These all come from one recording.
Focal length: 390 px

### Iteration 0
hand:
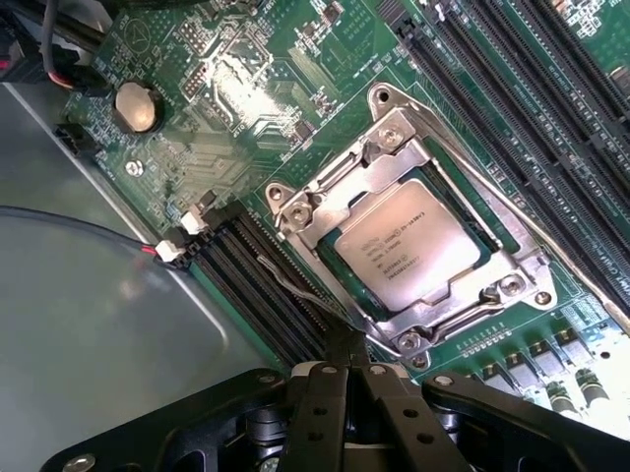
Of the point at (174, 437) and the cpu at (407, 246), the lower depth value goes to the point at (174, 437).
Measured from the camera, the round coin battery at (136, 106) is 16 cm away.
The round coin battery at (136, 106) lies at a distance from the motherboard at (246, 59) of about 5 cm.
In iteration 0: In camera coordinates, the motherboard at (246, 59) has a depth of 15 cm.

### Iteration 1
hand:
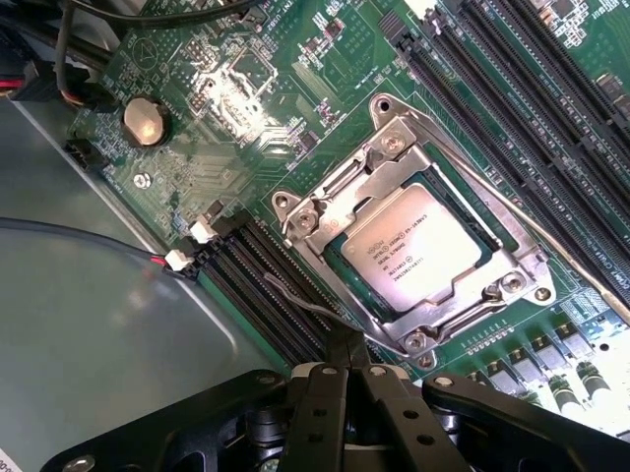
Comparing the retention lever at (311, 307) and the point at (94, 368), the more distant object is the retention lever at (311, 307).

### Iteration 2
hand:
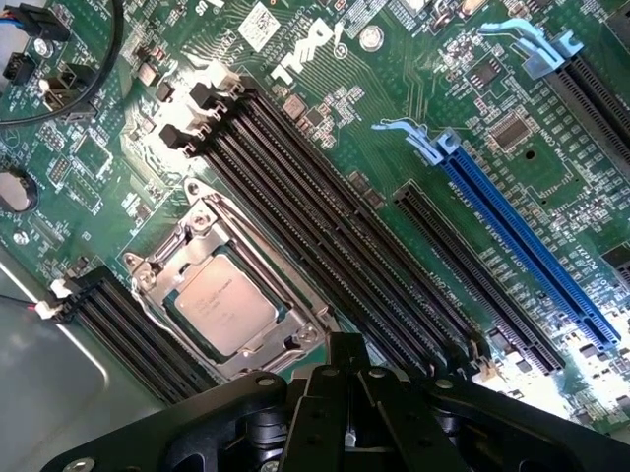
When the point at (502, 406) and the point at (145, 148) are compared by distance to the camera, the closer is the point at (502, 406).
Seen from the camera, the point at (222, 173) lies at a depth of 16 cm.
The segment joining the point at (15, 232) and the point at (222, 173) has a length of 14 cm.
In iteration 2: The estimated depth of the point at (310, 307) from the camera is 17 cm.
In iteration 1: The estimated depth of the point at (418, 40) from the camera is 12 cm.
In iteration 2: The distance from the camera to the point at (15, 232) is 21 cm.
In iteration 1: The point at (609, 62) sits 12 cm from the camera.
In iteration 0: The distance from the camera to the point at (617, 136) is 12 cm.
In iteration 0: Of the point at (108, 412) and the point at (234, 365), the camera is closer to the point at (108, 412).
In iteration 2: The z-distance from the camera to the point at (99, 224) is 19 cm.
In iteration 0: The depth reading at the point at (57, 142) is 18 cm.
